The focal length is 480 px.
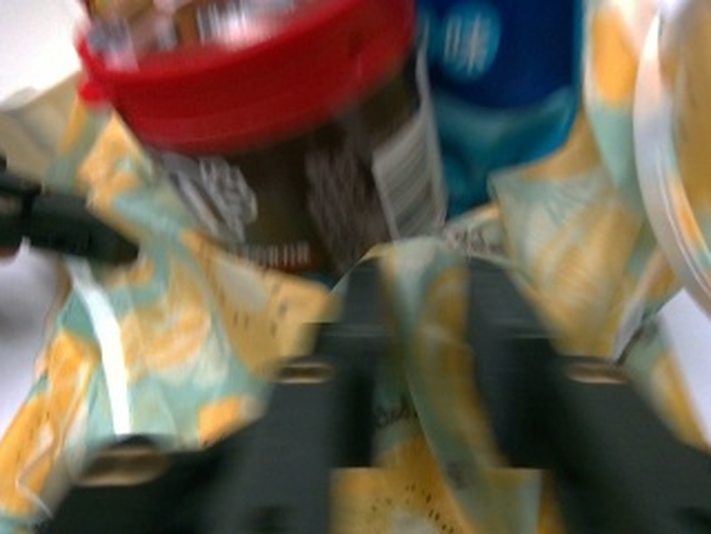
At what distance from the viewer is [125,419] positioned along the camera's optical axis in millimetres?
170

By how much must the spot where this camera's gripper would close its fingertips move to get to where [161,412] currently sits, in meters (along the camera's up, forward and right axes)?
(-0.043, 0.055, -0.080)

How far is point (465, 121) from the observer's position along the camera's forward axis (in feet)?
0.405

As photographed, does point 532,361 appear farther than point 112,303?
No

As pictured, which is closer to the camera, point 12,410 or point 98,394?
point 98,394

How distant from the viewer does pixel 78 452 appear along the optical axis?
0.170 metres

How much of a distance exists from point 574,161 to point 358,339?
6.0 cm

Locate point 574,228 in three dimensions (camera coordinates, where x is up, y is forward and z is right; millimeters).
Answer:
(8, 94, 44)

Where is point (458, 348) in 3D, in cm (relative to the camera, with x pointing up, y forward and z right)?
(-1.6, 9.2, 2.0)

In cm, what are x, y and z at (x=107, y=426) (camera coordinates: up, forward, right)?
(-5.5, 17.2, -8.6)

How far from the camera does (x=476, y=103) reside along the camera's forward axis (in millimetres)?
120

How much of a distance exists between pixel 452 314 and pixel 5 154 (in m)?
0.230

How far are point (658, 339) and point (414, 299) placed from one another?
11.7 centimetres

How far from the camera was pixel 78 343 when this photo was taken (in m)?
0.197

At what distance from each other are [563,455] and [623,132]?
0.067 meters

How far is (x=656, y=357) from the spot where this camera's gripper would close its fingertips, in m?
0.099

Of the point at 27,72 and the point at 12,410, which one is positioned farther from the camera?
the point at 27,72

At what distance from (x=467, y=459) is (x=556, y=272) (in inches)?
1.60

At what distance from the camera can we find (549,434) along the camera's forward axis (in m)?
0.066

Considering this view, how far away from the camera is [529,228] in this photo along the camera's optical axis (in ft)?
0.319

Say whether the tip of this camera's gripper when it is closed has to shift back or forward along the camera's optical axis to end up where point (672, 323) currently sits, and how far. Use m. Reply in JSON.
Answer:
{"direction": "forward", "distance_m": 0.054}

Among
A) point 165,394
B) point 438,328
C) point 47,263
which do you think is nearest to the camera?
point 438,328

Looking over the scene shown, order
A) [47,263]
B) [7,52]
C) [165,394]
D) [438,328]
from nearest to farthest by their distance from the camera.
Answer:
[438,328]
[165,394]
[47,263]
[7,52]

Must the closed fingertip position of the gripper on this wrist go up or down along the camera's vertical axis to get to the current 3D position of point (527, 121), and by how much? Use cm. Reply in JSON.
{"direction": "up", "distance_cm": 4.2}

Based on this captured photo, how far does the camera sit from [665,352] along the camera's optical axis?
15.8 cm

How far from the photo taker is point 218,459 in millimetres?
61

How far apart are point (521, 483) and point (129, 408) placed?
5.41 inches
